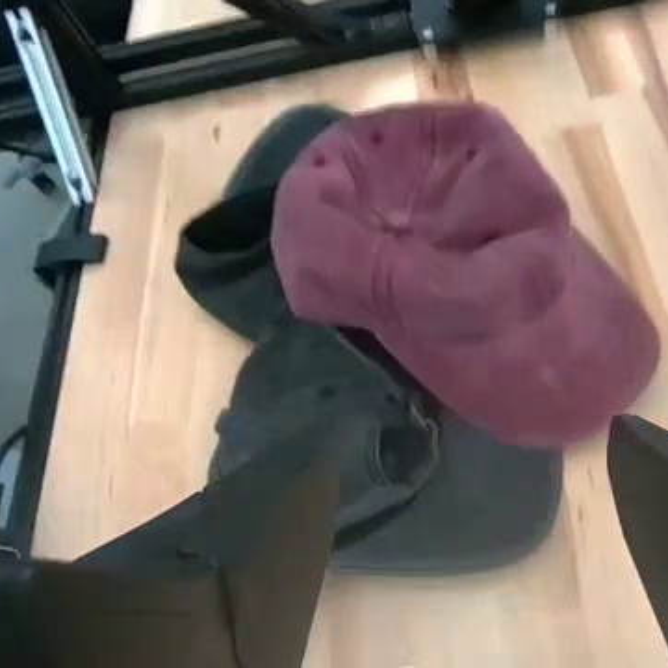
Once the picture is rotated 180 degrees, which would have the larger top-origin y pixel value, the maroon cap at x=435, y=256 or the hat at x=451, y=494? the maroon cap
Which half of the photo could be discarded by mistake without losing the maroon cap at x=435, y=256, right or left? left
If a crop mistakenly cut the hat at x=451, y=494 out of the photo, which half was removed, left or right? right
